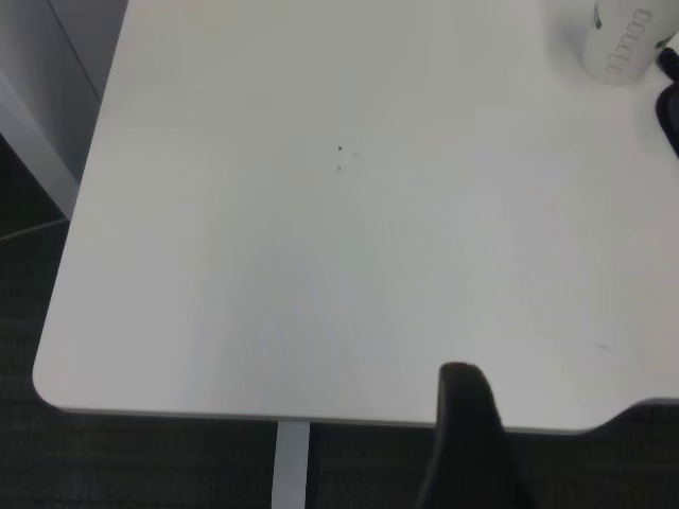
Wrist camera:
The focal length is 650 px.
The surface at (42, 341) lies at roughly 20 inches from the camera.
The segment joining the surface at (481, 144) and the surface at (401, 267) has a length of 6 inches.
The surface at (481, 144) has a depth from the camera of 23 inches.
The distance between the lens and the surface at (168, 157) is 23 inches.
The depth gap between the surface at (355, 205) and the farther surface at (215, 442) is 32 inches.
